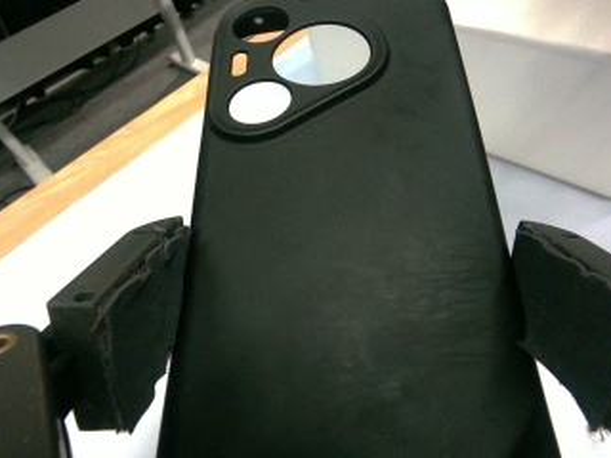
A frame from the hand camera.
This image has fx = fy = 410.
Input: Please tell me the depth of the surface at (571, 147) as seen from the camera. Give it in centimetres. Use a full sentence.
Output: Seen from the camera, the surface at (571, 147) lies at a depth of 24.5 cm.
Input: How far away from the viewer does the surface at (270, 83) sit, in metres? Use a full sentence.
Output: From the lens, the surface at (270, 83) is about 0.107 m away.
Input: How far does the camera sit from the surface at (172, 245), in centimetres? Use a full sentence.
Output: The depth of the surface at (172, 245) is 8.2 cm.
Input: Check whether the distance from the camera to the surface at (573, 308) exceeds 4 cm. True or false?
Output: True.
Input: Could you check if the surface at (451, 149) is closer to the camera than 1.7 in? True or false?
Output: False.
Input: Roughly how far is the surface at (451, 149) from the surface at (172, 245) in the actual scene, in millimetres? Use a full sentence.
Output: The actual distance between the surface at (451, 149) and the surface at (172, 245) is close to 63 mm.
